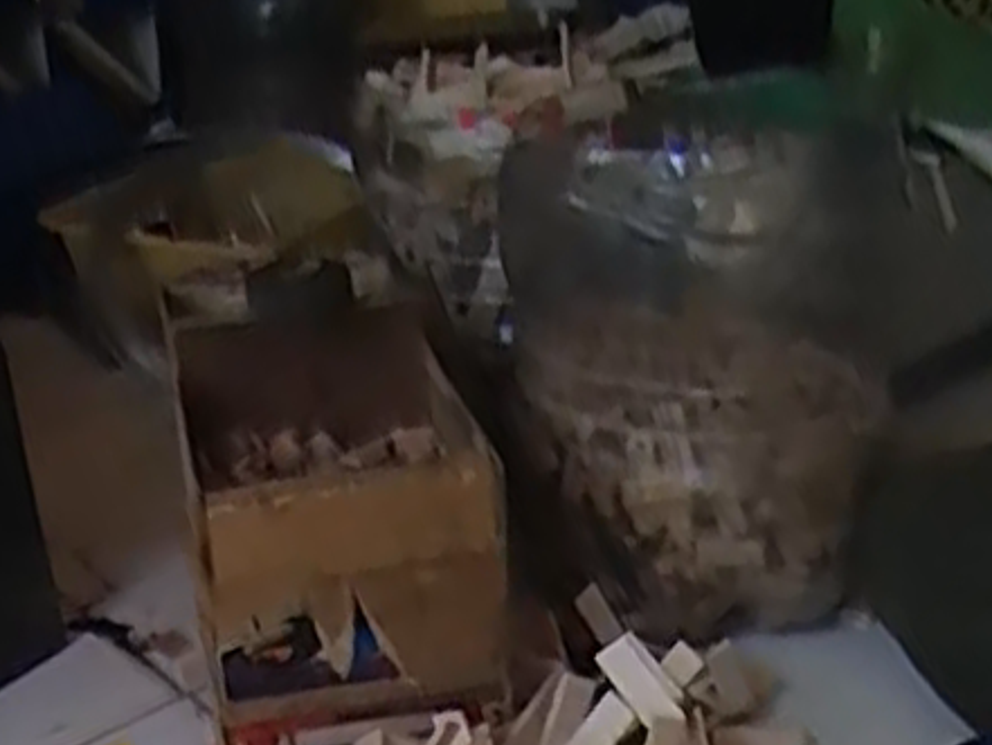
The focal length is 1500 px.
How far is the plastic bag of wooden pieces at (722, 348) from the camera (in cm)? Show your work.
Edge pixels: (698, 129), (698, 639)
Physical span ≈ 29.5 cm
Span in the image = 639 - 129 = 510 px
Depth = focal length * physical span / span in the image = 1500 * 29.5 / 510 = 86.8 cm
